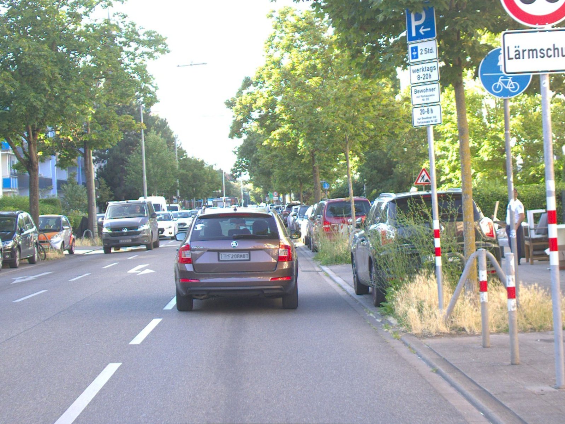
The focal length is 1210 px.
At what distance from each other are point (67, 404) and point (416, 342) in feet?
16.0

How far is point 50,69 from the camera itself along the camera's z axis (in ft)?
123

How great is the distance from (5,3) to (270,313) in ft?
80.0

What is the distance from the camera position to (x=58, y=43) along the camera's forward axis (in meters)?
41.7

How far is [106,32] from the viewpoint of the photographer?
4082 cm

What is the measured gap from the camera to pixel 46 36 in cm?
4053

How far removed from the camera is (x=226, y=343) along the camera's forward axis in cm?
1301

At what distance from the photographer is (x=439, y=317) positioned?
13732mm

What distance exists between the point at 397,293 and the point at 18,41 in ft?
82.4

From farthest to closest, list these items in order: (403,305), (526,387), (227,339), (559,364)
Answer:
(403,305) → (227,339) → (559,364) → (526,387)

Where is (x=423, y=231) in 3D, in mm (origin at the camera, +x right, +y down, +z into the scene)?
(1800, 255, 15535)

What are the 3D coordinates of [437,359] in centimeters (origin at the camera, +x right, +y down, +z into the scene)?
(145, 137, 1132)

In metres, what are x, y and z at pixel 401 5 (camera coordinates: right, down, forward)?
(1.27, -2.20, 12.95)

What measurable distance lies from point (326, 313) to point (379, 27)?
160 inches

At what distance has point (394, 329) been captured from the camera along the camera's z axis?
1405 centimetres

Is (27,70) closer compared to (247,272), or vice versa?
(247,272)

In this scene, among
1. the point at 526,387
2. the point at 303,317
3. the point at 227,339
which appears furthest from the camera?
the point at 303,317

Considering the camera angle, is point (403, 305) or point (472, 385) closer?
point (472, 385)

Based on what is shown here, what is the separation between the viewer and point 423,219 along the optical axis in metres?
15.4

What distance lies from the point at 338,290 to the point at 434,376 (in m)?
11.3

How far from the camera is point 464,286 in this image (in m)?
15.4

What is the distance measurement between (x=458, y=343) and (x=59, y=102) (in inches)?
1148

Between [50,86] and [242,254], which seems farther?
[50,86]
